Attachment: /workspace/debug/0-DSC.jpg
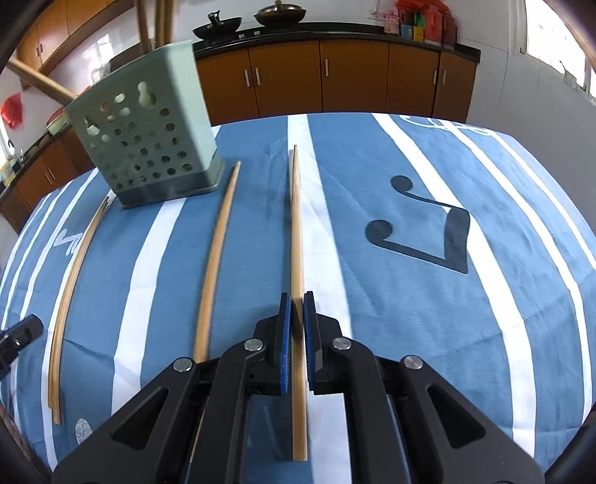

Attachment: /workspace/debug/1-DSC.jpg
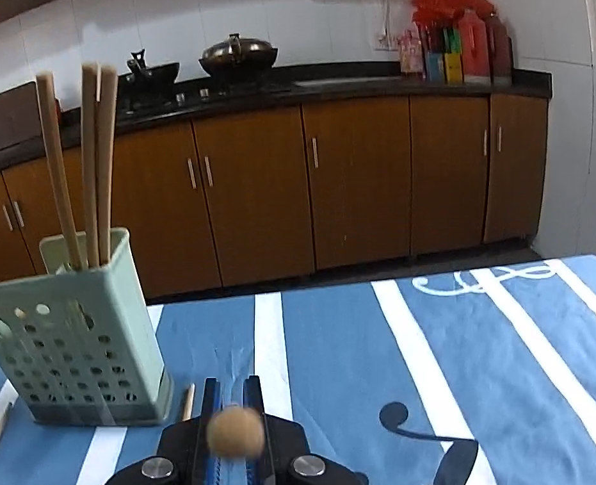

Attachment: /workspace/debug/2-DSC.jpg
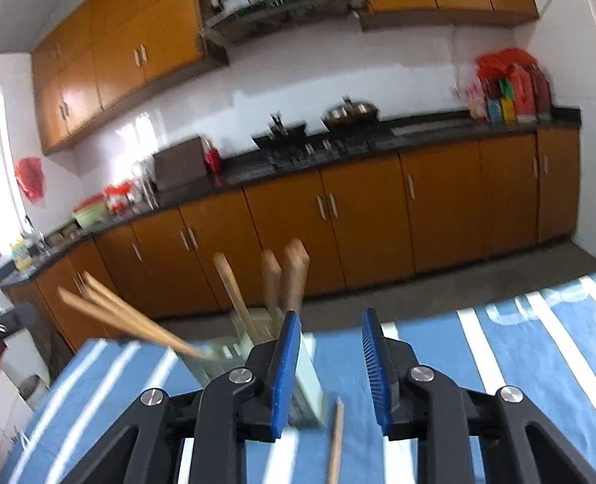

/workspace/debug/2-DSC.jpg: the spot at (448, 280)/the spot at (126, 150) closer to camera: the spot at (448, 280)
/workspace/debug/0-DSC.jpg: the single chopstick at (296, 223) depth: 167 millimeters
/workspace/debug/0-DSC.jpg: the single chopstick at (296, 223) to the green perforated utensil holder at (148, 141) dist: 149 millimeters
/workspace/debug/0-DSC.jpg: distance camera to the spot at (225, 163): 236 millimeters
